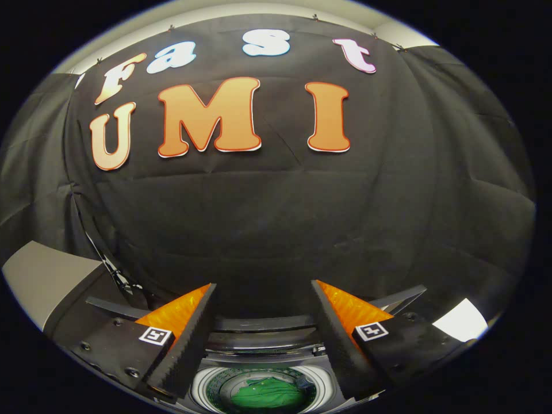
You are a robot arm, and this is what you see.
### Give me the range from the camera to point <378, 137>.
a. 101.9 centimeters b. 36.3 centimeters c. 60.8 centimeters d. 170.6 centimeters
c.

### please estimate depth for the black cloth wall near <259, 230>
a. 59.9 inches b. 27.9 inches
b.

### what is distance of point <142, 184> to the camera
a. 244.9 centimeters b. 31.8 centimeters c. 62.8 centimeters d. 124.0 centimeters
c.

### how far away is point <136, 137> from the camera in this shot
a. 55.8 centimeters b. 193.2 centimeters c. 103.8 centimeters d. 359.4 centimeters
a.

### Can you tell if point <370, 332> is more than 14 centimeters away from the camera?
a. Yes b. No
b.

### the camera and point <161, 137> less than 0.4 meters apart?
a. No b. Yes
a.

